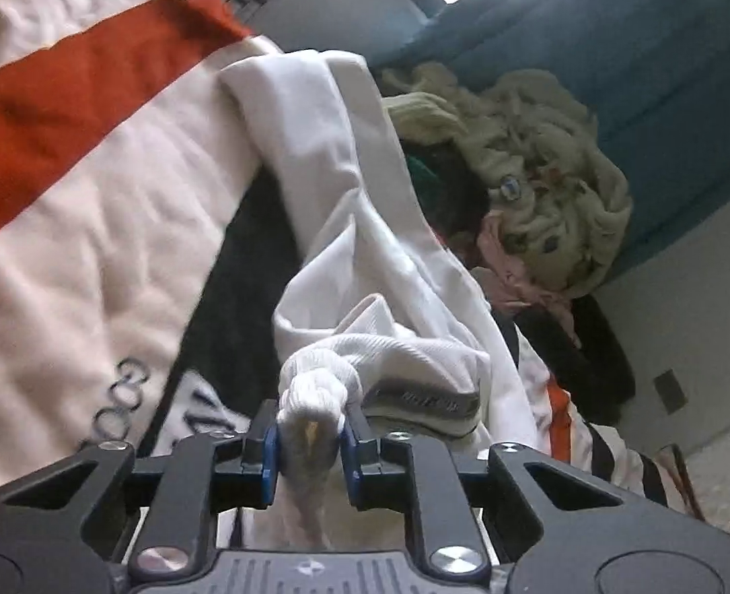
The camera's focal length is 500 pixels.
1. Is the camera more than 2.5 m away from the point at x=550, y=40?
No.
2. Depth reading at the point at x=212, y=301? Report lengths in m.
0.30 m.
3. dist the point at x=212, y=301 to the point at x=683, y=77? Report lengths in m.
2.11 m.
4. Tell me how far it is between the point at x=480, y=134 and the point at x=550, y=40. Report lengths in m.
0.50 m.
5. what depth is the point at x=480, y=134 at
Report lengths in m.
1.49 m.
